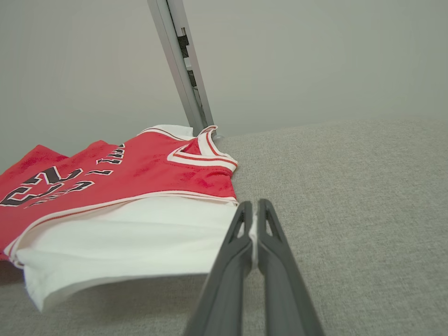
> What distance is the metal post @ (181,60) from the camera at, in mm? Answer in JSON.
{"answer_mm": 582}
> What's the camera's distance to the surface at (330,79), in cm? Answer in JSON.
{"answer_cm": 56.8}
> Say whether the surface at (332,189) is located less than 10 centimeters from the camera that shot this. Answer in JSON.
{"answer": false}
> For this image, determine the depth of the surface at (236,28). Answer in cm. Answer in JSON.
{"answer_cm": 53.3}
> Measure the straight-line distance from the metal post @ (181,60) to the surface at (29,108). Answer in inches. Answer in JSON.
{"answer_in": 16.5}
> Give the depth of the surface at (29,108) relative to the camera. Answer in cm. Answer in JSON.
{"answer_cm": 64.9}
